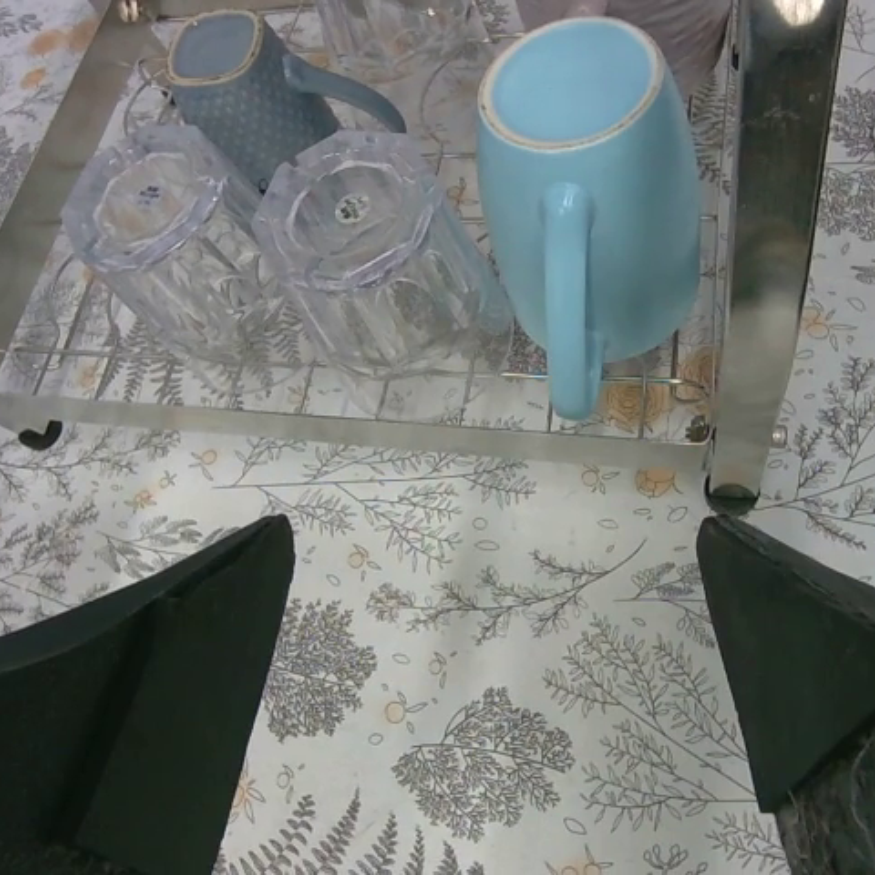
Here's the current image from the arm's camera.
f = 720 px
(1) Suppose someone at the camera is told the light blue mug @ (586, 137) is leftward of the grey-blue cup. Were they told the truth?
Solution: no
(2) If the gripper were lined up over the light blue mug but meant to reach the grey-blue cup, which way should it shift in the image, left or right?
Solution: left
